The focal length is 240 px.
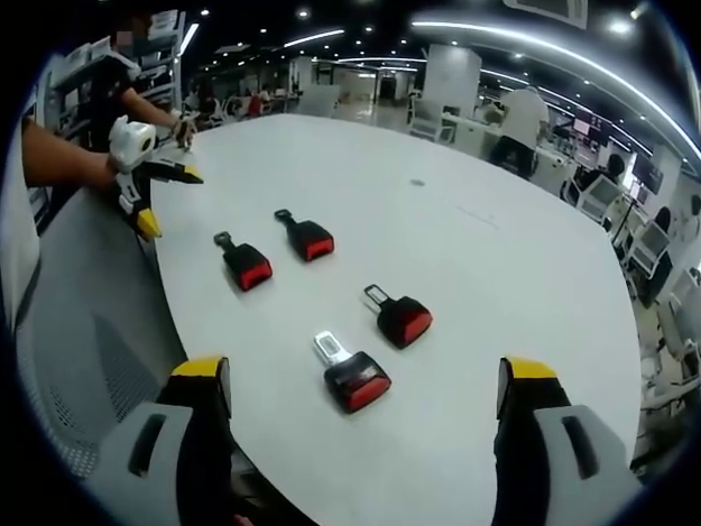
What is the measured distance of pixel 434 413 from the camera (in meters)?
0.195

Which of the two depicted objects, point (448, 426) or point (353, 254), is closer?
point (448, 426)

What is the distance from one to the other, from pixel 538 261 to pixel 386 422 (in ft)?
1.541

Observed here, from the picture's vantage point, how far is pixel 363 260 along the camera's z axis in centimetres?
37.1

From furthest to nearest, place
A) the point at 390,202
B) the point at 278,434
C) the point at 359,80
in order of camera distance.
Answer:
the point at 359,80 > the point at 390,202 > the point at 278,434

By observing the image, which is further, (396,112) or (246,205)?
(396,112)

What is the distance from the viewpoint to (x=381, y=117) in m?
4.513

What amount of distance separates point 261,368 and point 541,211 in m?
0.962

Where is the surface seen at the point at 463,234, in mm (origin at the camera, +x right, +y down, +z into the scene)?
(236, -59, 456)

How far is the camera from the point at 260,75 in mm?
4056

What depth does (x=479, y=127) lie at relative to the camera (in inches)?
90.46

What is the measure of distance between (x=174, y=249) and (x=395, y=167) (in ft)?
2.254

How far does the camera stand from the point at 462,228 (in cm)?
47.7

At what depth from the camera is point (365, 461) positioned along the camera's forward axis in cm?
15.8

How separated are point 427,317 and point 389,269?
0.114 m

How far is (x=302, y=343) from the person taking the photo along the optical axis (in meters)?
0.253

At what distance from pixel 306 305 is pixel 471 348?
0.215 m

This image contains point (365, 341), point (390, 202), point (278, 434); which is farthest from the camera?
point (390, 202)

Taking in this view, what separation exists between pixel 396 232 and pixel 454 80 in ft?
16.634

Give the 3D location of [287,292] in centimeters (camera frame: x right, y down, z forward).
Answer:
(-8.4, 3.9, 31.0)

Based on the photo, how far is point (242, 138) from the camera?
1.038 metres

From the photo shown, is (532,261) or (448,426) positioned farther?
(532,261)

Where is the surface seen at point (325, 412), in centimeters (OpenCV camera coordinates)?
(-2.4, 14.2, 19.5)
